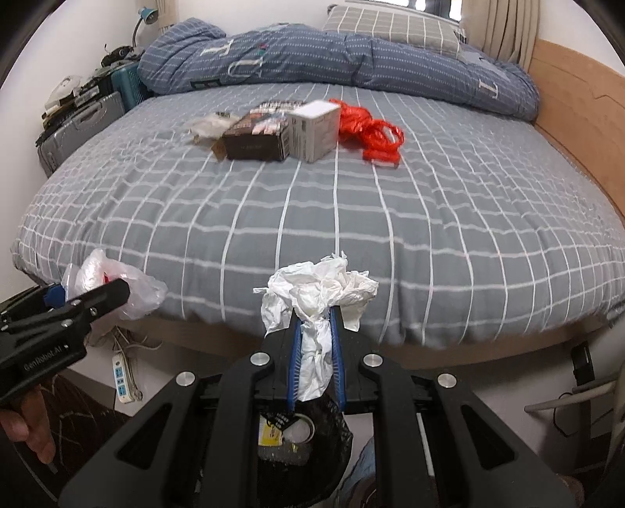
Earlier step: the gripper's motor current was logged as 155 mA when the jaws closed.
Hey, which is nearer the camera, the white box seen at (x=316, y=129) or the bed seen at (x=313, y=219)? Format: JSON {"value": "bed"}
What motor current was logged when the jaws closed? The logged motor current was 155 mA.
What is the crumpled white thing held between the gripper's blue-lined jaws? It looks like a crumpled piece of white tissue or thin paper.
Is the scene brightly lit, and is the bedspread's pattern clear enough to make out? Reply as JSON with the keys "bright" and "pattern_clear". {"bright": true, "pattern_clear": true}
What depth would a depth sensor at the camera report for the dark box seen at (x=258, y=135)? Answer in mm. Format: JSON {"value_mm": 277}
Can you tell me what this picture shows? A gripper holds a crumpled white piece of tissue or paper in a bedroom, in front of a bed with a grey checked cover that has a few boxes and a bright red bundle on it.
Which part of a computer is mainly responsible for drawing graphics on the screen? The graphics processor (GPU)
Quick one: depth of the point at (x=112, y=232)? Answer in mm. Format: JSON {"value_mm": 213}
